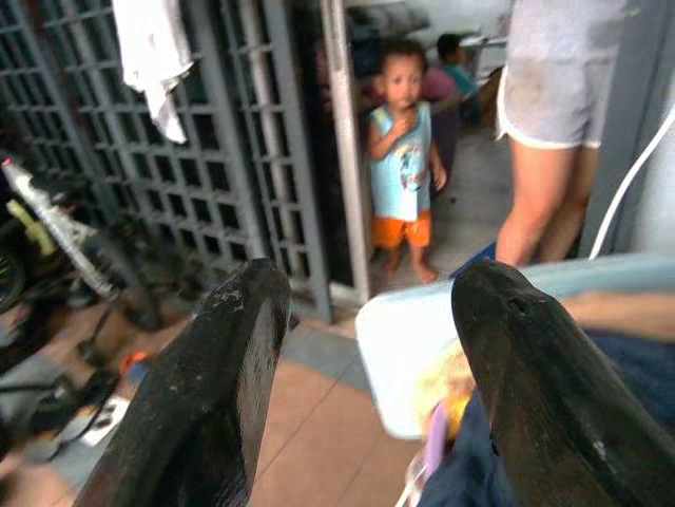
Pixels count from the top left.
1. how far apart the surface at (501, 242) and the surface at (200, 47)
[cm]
93.5 cm.
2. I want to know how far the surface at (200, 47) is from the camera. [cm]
105.4 cm.
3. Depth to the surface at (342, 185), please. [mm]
1253 mm.
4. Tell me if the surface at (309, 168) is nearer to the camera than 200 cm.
Yes.
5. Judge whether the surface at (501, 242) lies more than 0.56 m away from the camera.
Yes.
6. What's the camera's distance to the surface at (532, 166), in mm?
960 mm.
